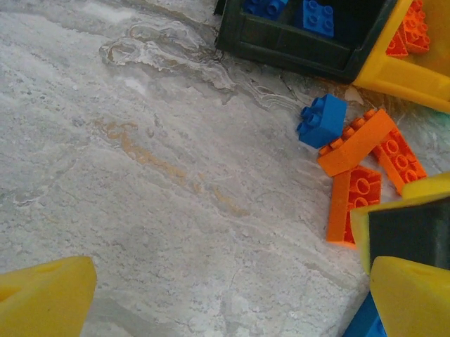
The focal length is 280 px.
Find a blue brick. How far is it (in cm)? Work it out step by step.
Position in the image: (321, 121)
Edge pixels: (314, 147), (329, 93)
Apparent size = √((329 − 314)² + (147 − 93)²) = 56 px
Physical size ≈ 4.5 cm
Distance = focal length × physical size / apparent size = 280 × 4.5 / 56 = 22.5 cm
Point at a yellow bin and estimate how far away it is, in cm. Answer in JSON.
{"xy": [401, 69], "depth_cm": 23.1}
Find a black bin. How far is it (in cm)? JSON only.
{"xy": [302, 42], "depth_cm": 20.9}
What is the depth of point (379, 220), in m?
0.135
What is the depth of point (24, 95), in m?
0.178
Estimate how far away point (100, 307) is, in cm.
16.2
